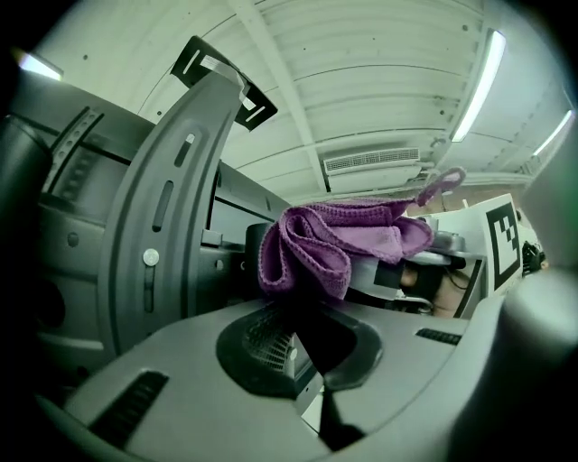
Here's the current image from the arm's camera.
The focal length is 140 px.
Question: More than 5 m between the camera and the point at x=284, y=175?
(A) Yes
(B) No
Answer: B

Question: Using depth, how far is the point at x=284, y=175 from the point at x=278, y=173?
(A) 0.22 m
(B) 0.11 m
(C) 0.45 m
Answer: B

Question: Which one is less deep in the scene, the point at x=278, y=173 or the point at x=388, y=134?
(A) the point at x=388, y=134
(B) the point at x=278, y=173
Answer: A

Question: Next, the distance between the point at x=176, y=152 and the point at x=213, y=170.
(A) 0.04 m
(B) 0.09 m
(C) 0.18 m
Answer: A

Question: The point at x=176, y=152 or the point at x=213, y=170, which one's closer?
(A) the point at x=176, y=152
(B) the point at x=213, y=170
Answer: A

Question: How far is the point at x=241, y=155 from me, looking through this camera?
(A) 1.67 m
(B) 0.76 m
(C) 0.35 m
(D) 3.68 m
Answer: A

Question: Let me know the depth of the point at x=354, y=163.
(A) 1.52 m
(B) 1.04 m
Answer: A

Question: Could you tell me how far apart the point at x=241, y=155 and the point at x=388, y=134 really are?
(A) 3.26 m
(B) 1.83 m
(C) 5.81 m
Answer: B

